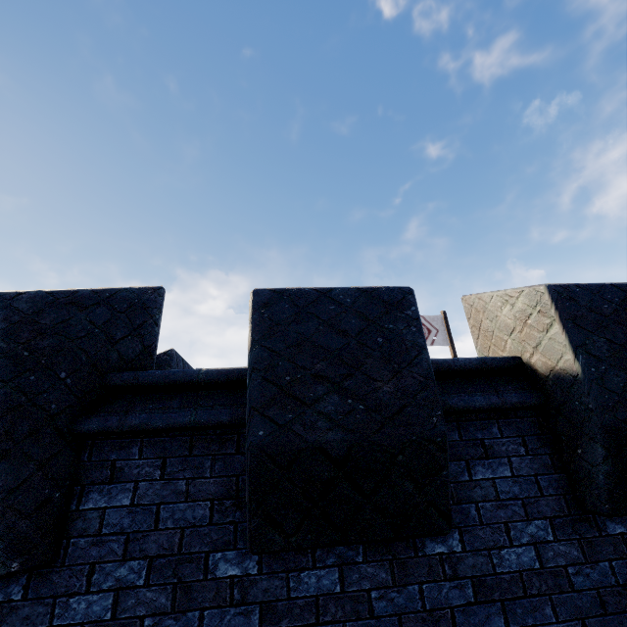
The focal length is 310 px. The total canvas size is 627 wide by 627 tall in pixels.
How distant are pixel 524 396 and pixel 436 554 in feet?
4.91

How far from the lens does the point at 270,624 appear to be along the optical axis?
6.72 feet

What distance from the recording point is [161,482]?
7.63ft

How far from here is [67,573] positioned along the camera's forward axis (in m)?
2.07

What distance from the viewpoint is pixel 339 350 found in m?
2.33

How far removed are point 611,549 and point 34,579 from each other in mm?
4116

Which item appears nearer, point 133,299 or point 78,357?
point 78,357

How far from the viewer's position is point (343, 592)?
7.06ft

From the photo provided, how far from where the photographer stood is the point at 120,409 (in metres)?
2.50

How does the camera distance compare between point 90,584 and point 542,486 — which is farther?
point 542,486

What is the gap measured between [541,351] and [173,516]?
3291mm

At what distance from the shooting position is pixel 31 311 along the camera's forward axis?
240cm

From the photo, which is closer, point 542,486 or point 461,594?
point 461,594

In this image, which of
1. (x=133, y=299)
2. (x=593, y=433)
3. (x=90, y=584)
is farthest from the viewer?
(x=133, y=299)

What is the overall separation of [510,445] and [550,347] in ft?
2.98

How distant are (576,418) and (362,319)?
6.15ft

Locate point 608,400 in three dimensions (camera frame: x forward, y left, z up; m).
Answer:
(2.35, -2.21, -0.65)

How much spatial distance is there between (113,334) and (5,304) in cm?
73

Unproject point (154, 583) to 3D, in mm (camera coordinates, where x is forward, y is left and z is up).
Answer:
(2084, 1058, -1794)

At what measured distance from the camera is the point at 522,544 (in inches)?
93.0

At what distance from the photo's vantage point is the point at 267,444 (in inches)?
79.7

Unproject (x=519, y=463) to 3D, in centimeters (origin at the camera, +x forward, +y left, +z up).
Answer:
(260, -171, -125)

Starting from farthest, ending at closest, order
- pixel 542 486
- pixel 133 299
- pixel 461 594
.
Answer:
pixel 133 299
pixel 542 486
pixel 461 594
